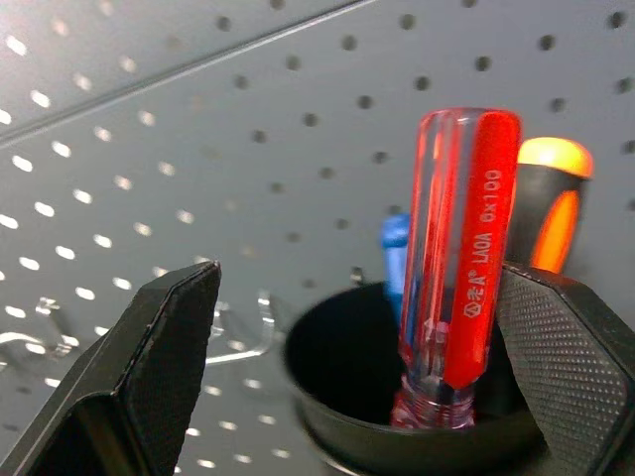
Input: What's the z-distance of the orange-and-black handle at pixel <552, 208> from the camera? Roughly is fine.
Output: around 0.12 meters
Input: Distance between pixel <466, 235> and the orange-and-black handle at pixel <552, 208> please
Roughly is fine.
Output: around 0.04 meters
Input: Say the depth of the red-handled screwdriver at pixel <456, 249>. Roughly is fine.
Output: around 0.10 meters
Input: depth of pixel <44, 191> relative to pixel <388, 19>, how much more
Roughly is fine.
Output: around 0.04 meters
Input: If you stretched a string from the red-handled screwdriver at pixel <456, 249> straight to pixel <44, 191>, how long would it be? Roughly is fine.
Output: around 0.21 meters
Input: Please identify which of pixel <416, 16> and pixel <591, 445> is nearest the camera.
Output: pixel <591, 445>
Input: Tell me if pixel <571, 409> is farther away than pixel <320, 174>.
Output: no
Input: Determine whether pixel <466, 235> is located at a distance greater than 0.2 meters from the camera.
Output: no
